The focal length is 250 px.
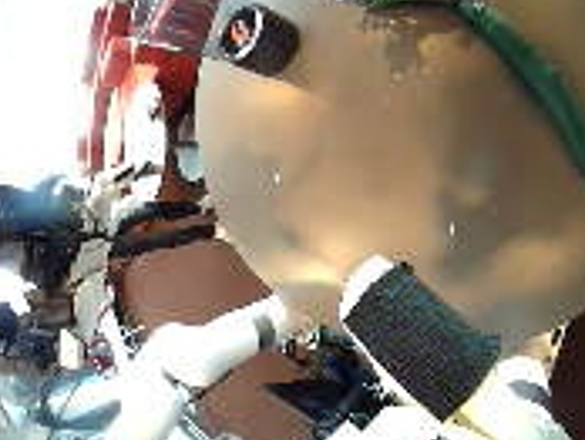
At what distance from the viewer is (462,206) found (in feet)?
0.941

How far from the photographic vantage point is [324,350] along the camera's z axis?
1.744 feet

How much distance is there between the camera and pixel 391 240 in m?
0.352

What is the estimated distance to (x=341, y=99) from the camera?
386 millimetres

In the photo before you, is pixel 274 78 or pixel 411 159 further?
pixel 274 78

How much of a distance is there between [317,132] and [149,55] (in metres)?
1.701

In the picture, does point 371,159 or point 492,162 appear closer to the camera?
point 492,162

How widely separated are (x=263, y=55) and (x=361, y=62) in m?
0.161

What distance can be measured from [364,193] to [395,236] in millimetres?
78

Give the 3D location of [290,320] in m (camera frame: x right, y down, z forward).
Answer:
(-0.002, 0.206, 0.492)

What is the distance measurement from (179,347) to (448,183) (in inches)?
18.05

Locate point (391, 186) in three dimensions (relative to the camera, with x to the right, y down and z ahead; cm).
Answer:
(13.8, -5.0, 34.9)

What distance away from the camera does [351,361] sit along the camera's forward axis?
478 mm

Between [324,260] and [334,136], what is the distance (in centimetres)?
20.5

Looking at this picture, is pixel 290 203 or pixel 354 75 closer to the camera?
pixel 354 75

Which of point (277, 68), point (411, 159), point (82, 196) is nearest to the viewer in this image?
point (82, 196)

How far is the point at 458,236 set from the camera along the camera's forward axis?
29.1cm

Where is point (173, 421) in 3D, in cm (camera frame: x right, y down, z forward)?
(-18.2, 30.3, 28.2)

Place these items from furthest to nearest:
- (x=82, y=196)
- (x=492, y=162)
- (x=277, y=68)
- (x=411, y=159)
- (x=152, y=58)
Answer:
(x=152, y=58) → (x=277, y=68) → (x=411, y=159) → (x=492, y=162) → (x=82, y=196)

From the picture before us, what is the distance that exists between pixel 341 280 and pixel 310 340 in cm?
24.7

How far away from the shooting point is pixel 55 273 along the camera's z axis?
162 mm

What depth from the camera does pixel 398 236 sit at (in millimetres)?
345

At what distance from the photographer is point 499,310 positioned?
0.828ft
